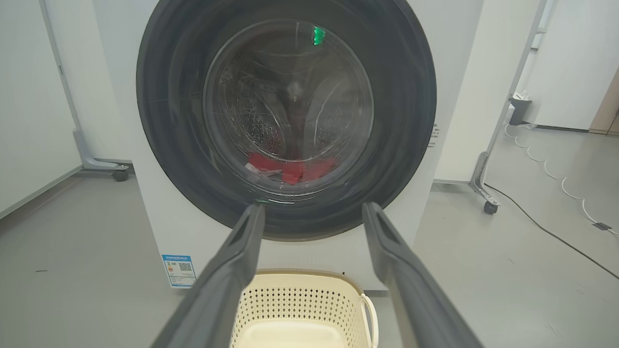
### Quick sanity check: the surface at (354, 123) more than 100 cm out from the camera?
no

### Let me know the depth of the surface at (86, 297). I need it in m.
The depth is 0.551 m.

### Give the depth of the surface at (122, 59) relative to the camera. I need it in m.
0.358 m, roughly.

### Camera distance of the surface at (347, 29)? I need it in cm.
The depth is 33.5 cm.

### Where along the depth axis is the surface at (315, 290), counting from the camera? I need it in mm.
The camera is 506 mm from the surface at (315, 290).

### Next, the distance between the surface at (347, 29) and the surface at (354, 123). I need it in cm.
15.2 cm or so.

